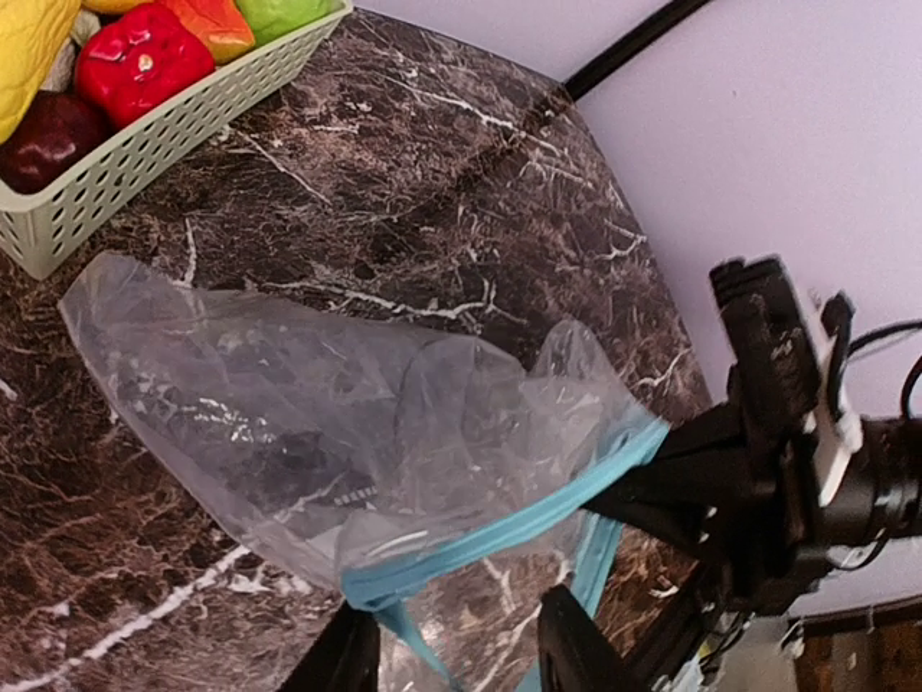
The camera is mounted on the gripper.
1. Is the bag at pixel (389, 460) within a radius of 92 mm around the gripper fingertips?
no
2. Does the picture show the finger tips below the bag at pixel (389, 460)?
Yes.
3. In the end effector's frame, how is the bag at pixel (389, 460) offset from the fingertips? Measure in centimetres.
You'd move 3.9 cm left, 9.1 cm down and 17.3 cm forward.
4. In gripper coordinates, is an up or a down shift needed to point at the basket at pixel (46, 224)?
Shift up.
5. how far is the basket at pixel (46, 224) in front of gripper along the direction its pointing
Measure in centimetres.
That'd be 10.2 cm.
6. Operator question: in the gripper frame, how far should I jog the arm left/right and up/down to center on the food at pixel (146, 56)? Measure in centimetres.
Go 15.6 cm left and 14.5 cm up.
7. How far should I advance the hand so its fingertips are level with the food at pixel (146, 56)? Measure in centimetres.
About 16.7 cm, forward only.
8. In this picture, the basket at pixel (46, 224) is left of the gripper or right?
Hmm, left.
